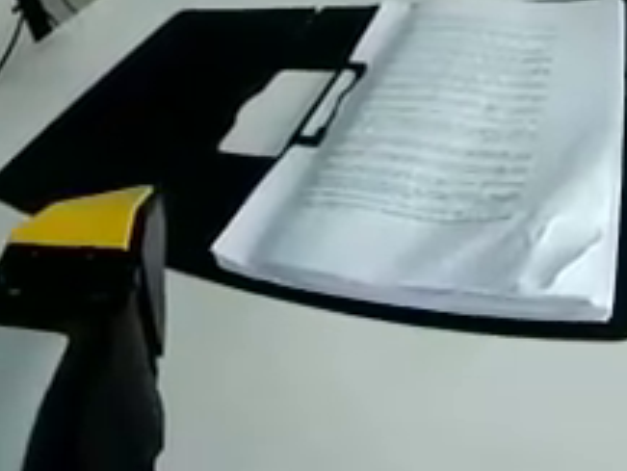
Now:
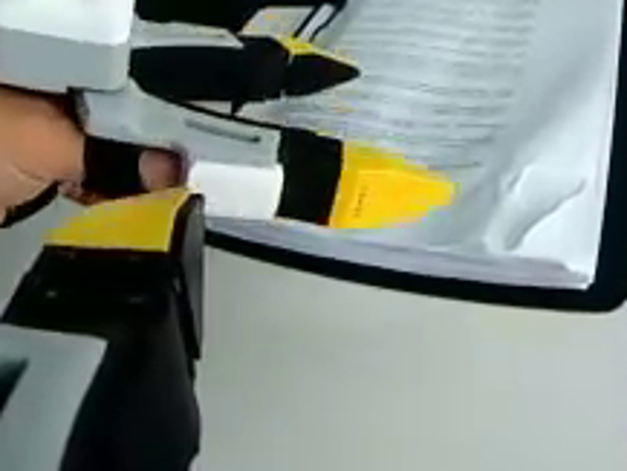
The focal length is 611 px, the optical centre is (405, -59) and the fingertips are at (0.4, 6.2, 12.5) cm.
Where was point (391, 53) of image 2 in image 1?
[416, 118]
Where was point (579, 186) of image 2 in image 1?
[597, 235]
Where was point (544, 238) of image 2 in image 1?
[572, 278]
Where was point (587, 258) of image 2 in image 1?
[607, 295]
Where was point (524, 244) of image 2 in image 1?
[555, 283]
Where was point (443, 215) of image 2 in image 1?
[480, 261]
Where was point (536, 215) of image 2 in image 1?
[565, 259]
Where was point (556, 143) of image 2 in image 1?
[574, 197]
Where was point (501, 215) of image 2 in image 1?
[533, 259]
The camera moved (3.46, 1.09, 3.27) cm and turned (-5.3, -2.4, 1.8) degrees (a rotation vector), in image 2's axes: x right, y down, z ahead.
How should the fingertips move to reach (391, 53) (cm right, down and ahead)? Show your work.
Match in image 1: (416, 118)
Lens distortion: small
With the camera's turn undone = (416, 118) rotated by (5.3, 2.4, -1.8) degrees = (446, 58)
Disparity in x = 446 - 391 = 55 px
Pixels from centre = 446 - 405 = 41 px
Depth = (focal length * move right - pixels from centre * move ahead) / disparity = (611 * 3.46 - 41 * 3.27) / 55 = (2114.06 - 134.07) / 55 = 1979.99 / 55 = 36.0 cm
Right of the camera = (x - centre x) * depth / focal length = (391 - 405) * 36.0 / 611 = -0.8 cm
Down from the camera = (y - centre y) * depth / focal length = (53 - (-59)) * 36.0 / 611 = 6.6 cm
From the fingertips = (right, down, depth) - fingertips = (-0.8, 6.6, 36.0) - (0.4, 6.2, 12.5) = (-1.2, 0.4, 23.5) cm
Between the fingers? no
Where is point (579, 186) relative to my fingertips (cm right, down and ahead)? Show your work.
Match in image 1: (597, 235)
Lens distortion: too large to triangulate
Estimated depth ~ 23.8 cm
Right of the camera ~ 7.4 cm
Down from the camera ~ 10.5 cm
From the fingertips = (right, down, depth) - fingertips = (7.4, 10.5, 23.8) - (0.4, 6.2, 12.5) = (7.0, 4.3, 11.3) cm
Between the fingers? no
